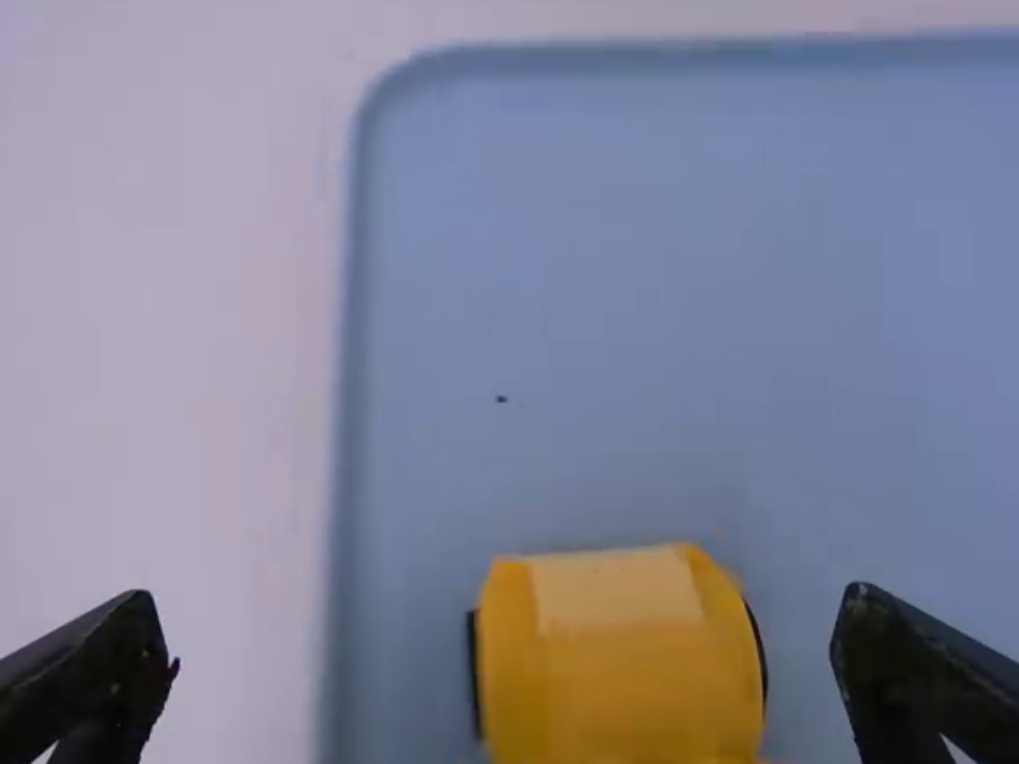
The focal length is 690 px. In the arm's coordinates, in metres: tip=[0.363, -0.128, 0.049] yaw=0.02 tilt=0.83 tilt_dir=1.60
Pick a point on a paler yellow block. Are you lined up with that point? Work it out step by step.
Paler yellow block: pixel (619, 659)
Spot straight below the gripper: (504, 633)
Error right in the picture ≈ 0.023 m
Error up in the picture ≈ -0.005 m
Picture right, in the arm's axes = (cos(yaw), sin(yaw)) = (cos(0.02), sin(0.02)) = (1.000, 0.020)
Picture up, in the arm's axes = (-sin(yaw), cos(yaw)) = (-0.020, 1.000)
Move = error right × picture right + error up × picture up = 0.023 × (1.000, 0.020) + (-0.005) × (-0.020, 1.000) = (0.023, -0.005) m
Target = tip + move = (0.363, -0.128) + (0.023, -0.005) = (0.386, -0.133) m
Length of the move = √(0.023² + (-0.005)²) = 0.024 m
Lined up (within 0.02 m)? 0.024 ≥ 0.02, so no
